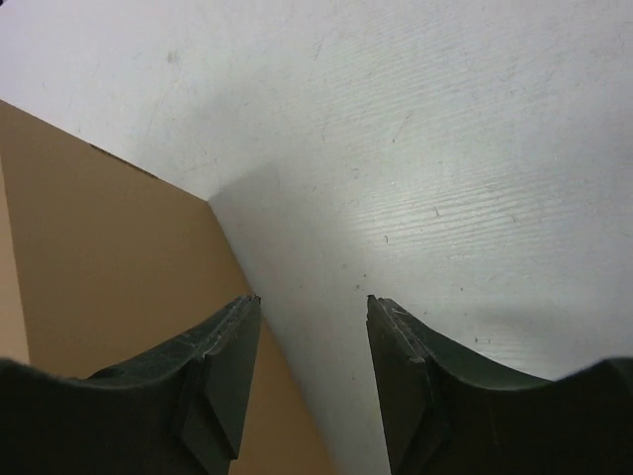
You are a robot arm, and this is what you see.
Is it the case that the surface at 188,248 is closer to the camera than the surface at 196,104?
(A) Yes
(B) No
(A)
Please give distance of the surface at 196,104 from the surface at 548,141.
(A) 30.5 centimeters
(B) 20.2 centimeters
(A)
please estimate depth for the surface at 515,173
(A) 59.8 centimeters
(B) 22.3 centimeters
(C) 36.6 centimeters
(B)
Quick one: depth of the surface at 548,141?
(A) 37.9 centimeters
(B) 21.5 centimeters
(B)
